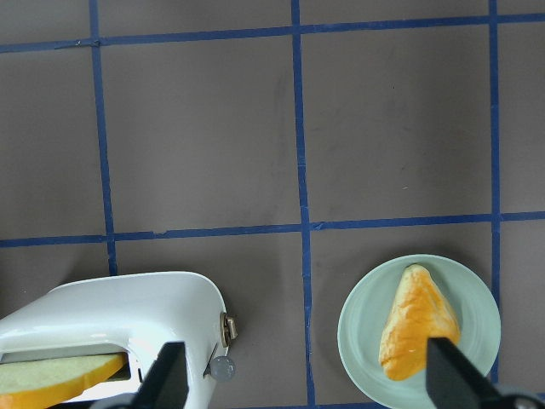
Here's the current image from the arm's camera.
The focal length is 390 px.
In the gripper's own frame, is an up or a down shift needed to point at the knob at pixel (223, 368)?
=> The gripper should go down.
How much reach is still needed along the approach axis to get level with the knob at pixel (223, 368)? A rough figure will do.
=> Approximately 20 centimetres.
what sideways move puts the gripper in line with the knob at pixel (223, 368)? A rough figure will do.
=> From here, 6 centimetres left.
